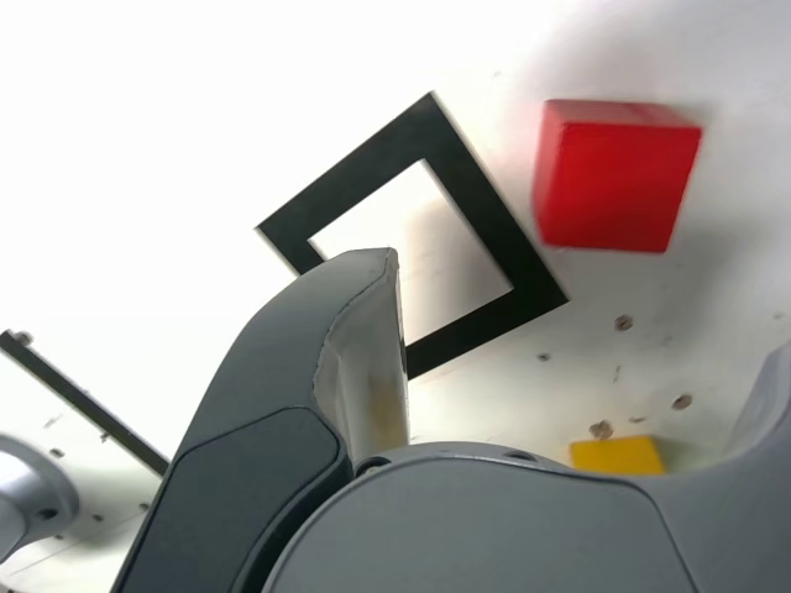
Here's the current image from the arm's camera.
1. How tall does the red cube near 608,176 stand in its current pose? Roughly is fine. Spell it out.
Four centimetres.
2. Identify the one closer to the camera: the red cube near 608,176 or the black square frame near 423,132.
The red cube.
